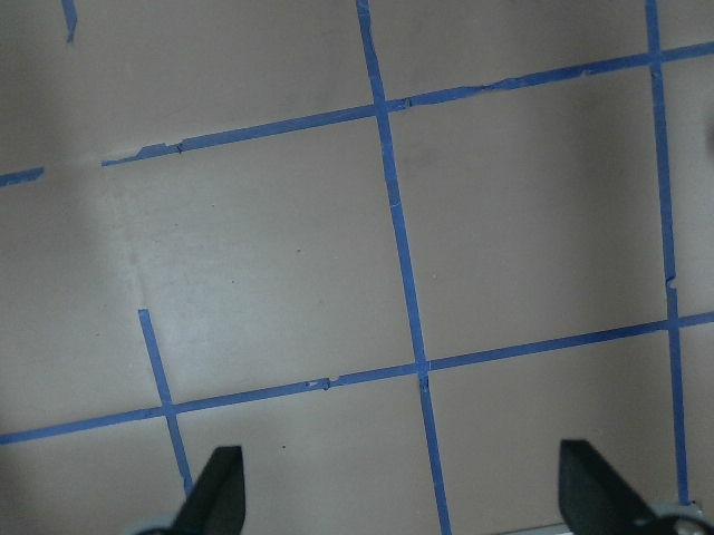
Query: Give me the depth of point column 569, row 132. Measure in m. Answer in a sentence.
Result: From the viewpoint of this photo, point column 569, row 132 is 0.452 metres away.
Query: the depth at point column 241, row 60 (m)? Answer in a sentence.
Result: Point column 241, row 60 is at a depth of 0.440 metres.
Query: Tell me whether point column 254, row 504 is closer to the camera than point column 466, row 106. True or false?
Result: False
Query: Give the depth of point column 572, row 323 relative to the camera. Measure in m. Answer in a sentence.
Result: Point column 572, row 323 sits 0.484 metres from the camera.
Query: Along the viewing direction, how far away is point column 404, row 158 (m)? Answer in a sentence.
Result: The scene depth at point column 404, row 158 is 0.456 metres.
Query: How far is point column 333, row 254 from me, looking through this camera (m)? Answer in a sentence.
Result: The camera sees point column 333, row 254 at a depth of 0.471 metres.
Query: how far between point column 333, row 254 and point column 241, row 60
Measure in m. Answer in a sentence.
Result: The actual distance between point column 333, row 254 and point column 241, row 60 is close to 0.185 metres.
